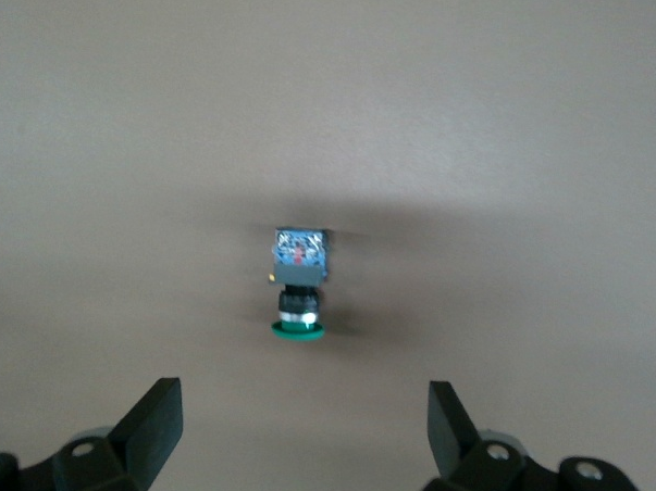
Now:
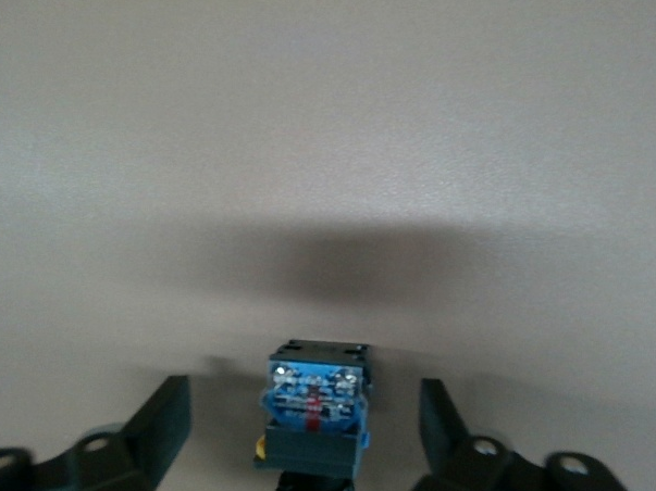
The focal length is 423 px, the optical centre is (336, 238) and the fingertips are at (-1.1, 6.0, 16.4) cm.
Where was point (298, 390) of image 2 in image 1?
[290, 244]
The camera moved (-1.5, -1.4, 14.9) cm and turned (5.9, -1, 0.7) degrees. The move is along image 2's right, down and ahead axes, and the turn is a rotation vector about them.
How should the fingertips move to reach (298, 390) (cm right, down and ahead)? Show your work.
In image 1: (290, 244)
Lens distortion: small
Corrected for the turn = (290, 244) rotated by (-5.9, 1, -0.7) degrees = (298, 288)
Parallax in y = 288 − 390 = -102 px
Pixels from centre = 288 − 238 = 50 px
Depth = (focal length × move down − pixels from centre × move ahead) ÷ parallax = (423 × (-1.4) − 50 × 14.9) ÷ (-102) = (-592.2 − 745) ÷ (-102) = -1337.2 ÷ (-102) = 13.1 cm
Right of the camera = (x − centre x) × depth ÷ focal length = (298 − 336) × 13.1 ÷ 423 = -1.2 cm
Down from the camera = (y − centre y) × depth ÷ focal length = (390 − 238) × 13.1 ÷ 423 = 4.7 cm
Offset = (right, down, depth) − fingertips = (-1.2, 4.7, 13.1) − (-1.1, 6.0, 16.4) = (-0.1, -1.3, -3.3) cm
Between the fingers? maybe
